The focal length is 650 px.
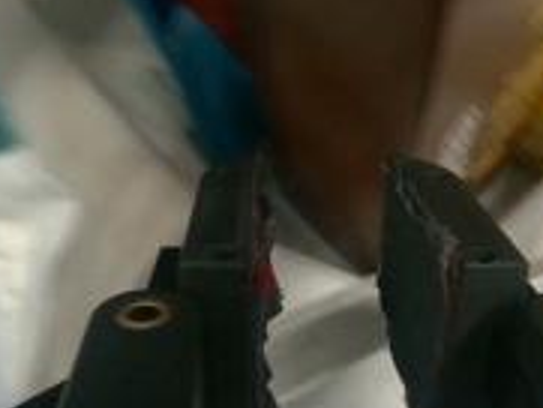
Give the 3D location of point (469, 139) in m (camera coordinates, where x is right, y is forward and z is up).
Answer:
(0.046, 0.150, 0.015)

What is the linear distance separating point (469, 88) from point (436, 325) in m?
0.049

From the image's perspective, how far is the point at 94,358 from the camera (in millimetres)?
66

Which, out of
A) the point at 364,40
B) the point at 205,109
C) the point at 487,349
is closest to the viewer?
the point at 487,349

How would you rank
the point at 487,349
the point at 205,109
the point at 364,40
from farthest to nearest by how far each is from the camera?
1. the point at 205,109
2. the point at 364,40
3. the point at 487,349

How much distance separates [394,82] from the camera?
119mm

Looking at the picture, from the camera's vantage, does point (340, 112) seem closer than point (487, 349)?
No

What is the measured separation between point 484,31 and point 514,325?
0.185 ft

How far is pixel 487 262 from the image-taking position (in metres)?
0.078

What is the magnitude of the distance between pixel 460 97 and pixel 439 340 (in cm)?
4.9

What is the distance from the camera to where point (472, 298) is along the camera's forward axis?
7.7 cm

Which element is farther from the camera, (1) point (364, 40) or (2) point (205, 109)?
(2) point (205, 109)

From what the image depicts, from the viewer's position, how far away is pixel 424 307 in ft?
0.280

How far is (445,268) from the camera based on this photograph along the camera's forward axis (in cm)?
7.8

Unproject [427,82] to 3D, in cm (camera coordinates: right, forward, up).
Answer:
(2.7, 11.4, 2.1)

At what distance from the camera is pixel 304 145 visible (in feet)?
0.554

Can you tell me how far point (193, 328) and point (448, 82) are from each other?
7.2cm

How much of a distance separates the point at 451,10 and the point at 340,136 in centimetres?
4.9

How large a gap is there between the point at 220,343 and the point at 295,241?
13.5 cm

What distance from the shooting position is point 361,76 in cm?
11.0

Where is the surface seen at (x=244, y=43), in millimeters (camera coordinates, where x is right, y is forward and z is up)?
(-7, 158, 39)

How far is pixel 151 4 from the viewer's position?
0.135 metres

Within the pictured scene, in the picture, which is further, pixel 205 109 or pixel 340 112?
pixel 205 109
